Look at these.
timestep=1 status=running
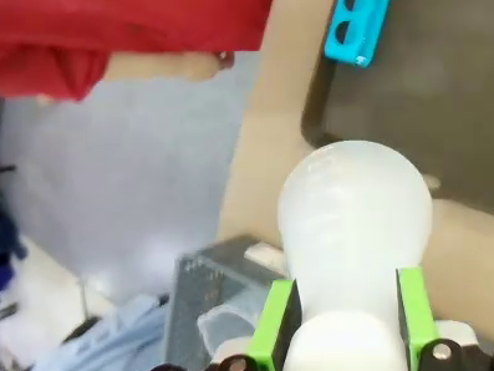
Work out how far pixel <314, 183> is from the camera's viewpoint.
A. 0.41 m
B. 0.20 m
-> B
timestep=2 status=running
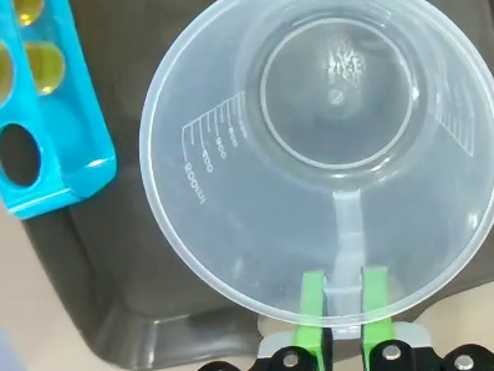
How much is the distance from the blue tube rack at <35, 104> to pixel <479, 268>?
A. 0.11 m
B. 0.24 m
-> B
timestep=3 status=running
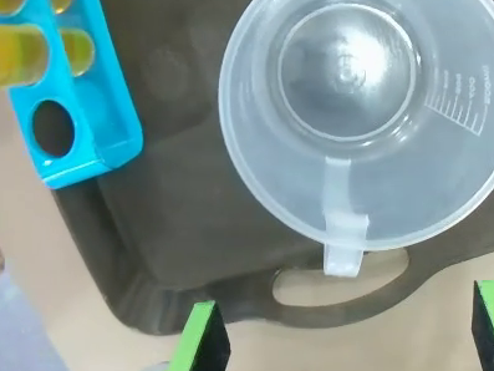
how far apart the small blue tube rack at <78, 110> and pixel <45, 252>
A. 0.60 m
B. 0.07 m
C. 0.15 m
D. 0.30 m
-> C
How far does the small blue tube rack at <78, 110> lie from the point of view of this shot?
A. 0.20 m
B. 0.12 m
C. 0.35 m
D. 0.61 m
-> A
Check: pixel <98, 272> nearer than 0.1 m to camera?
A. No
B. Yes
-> A
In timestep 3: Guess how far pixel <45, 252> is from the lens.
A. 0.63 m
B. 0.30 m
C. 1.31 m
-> B
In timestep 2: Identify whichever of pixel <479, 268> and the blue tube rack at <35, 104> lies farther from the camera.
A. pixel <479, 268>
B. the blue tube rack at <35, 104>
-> A
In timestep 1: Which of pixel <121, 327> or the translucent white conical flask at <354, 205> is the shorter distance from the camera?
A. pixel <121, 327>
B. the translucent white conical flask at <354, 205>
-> B
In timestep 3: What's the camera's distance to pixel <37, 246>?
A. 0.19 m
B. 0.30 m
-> B
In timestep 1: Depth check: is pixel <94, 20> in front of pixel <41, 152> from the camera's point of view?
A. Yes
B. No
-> A
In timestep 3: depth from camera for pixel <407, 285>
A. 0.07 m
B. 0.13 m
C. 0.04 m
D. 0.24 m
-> D
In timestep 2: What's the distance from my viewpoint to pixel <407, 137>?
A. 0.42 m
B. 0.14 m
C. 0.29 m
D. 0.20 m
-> D
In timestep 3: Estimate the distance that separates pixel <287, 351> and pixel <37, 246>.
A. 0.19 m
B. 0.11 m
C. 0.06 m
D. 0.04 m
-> A
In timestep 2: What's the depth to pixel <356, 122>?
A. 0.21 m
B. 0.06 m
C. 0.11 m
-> A
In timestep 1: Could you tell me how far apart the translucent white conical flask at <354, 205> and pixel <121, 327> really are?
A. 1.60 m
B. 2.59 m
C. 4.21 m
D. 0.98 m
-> A
